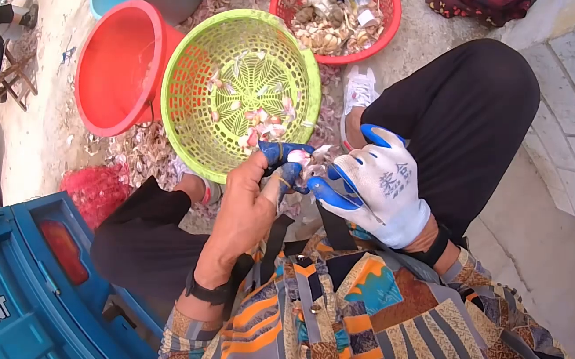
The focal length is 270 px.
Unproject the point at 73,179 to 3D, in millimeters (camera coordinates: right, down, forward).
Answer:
(-942, -15, 920)

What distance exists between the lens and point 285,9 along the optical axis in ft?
2.230

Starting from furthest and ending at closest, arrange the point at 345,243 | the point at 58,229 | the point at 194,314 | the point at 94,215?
the point at 94,215 → the point at 58,229 → the point at 345,243 → the point at 194,314

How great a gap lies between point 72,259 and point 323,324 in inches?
28.03

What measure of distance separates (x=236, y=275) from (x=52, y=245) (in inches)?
23.90

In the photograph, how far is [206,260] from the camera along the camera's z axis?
1.004 feet

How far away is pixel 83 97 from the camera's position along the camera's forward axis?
64.4 cm

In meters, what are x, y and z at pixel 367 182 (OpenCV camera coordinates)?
(0.080, 0.003, 0.267)

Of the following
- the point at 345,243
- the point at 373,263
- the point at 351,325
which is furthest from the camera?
the point at 345,243

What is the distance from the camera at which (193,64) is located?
553 millimetres

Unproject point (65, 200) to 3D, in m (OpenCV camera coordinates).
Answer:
(-0.647, 0.049, 0.595)

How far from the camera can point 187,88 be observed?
1.885ft

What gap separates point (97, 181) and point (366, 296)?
1086 mm

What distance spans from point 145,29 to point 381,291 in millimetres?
1050

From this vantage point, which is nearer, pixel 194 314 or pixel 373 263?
pixel 373 263

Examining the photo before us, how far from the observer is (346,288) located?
26.5 centimetres

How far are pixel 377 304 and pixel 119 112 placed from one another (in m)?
0.912

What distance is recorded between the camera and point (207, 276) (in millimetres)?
304

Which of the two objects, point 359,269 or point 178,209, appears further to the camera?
point 178,209

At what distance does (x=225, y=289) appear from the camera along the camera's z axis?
336mm

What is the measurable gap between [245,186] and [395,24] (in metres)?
0.574

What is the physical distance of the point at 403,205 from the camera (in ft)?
0.909

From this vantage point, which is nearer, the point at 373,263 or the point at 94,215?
the point at 373,263
